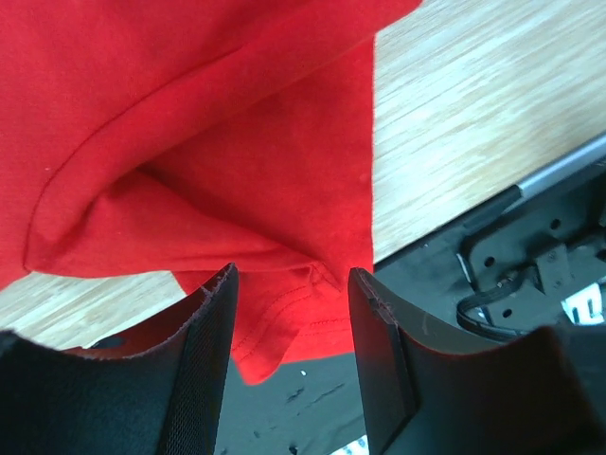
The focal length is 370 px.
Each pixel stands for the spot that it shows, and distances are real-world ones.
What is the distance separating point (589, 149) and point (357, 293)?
0.522ft

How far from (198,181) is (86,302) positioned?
8.2 centimetres

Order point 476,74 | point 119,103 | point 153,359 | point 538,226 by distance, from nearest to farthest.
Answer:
point 153,359, point 119,103, point 476,74, point 538,226

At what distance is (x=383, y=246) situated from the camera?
0.634 ft

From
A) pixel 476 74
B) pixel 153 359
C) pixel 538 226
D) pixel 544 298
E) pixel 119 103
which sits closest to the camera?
pixel 153 359

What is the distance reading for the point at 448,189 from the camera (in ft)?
0.616

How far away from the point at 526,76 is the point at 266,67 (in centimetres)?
12.2

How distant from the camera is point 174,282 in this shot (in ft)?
0.591

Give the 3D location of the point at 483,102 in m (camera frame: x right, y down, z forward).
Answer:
(0.084, -0.060, 0.174)

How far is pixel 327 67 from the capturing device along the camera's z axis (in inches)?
6.02

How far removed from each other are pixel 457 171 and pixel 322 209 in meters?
0.071

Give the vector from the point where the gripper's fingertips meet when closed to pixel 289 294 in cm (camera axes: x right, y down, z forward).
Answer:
(-0.4, 1.4, 3.6)

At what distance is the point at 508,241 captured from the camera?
0.195 m

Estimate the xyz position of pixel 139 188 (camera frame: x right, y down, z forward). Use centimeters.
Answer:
(-6.7, -1.7, 15.1)

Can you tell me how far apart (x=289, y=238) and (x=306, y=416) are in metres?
0.119

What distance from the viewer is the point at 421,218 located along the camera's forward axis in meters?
0.191

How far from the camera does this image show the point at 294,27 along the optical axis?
14.5 centimetres

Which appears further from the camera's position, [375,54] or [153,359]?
[375,54]

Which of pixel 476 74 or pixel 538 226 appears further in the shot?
pixel 538 226

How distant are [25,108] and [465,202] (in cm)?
20.0

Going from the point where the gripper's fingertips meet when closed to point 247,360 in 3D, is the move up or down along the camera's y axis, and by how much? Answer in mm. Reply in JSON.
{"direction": "down", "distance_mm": 47}

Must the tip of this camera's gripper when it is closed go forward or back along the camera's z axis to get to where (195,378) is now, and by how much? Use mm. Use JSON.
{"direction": "back", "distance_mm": 65}

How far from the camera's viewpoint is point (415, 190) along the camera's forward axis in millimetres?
184

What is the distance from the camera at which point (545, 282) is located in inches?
8.19

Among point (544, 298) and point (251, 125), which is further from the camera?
point (544, 298)

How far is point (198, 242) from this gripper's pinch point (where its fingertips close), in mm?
45

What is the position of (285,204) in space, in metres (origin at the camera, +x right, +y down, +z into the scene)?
(-0.009, -0.012, 0.172)
